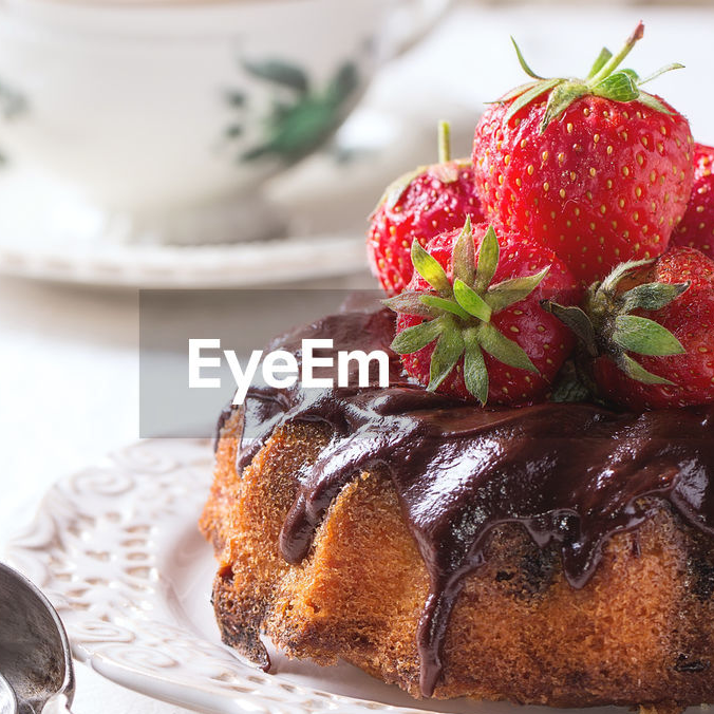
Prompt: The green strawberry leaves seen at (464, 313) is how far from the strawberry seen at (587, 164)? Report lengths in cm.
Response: 3.2

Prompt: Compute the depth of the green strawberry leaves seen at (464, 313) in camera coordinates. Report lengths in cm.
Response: 36.3

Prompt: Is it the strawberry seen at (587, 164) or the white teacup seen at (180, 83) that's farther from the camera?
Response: white teacup

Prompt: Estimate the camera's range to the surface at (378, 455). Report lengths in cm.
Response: 36.1

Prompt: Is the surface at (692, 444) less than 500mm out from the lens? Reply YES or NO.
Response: YES

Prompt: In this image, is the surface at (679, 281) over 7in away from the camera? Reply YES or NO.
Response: YES

